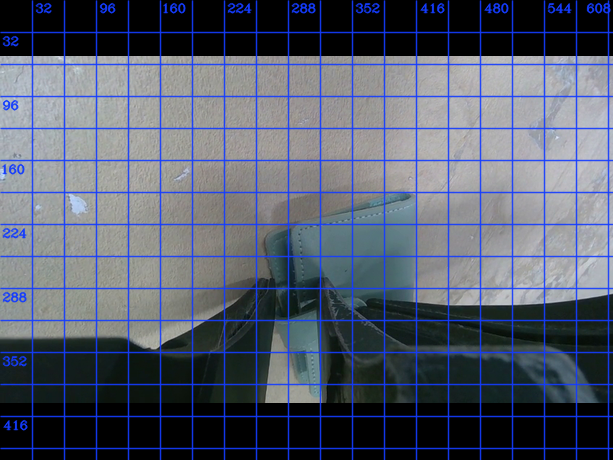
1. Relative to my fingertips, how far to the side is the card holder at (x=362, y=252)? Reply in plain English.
The lateral move that lines the hand up with the card holder at (x=362, y=252) is 0.03m to the right.
